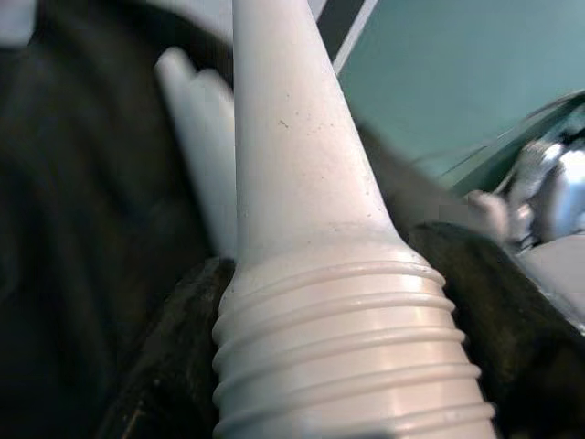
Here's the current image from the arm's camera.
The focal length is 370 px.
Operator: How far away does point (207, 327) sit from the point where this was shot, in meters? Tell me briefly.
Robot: The range from the camera to point (207, 327) is 0.067 meters.
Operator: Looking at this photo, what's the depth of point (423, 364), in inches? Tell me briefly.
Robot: The estimated depth of point (423, 364) from the camera is 2.2 inches.
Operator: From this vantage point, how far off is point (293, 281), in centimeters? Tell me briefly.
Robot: Point (293, 281) is at a depth of 6.1 centimeters.
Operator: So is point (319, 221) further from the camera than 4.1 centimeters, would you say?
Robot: yes
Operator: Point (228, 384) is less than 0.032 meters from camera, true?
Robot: no
